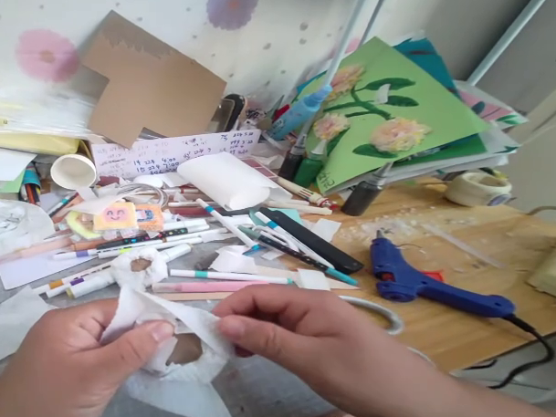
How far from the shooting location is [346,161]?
0.51m

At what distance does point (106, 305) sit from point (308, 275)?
0.25 meters

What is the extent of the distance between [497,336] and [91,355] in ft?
1.23

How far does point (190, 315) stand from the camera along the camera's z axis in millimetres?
160

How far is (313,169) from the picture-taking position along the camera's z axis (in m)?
0.54

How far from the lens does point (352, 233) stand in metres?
0.47

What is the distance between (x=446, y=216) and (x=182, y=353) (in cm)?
51.6

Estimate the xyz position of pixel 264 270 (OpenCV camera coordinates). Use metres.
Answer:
(-0.018, 0.094, 0.345)

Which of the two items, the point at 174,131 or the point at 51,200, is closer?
the point at 51,200

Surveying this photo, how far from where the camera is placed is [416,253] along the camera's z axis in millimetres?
463

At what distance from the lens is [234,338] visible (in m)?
0.16

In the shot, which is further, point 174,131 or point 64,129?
point 174,131

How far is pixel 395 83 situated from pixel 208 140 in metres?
0.28

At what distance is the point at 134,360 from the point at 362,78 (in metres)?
0.59

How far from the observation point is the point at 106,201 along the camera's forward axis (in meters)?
0.30

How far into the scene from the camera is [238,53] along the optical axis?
21.75 inches

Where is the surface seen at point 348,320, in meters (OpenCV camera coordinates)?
(0.031, 0.076, 0.171)

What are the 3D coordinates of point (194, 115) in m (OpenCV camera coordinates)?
(-0.145, -0.226, 0.499)

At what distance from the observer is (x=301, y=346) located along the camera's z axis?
0.508 feet

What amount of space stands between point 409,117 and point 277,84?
1.013 ft
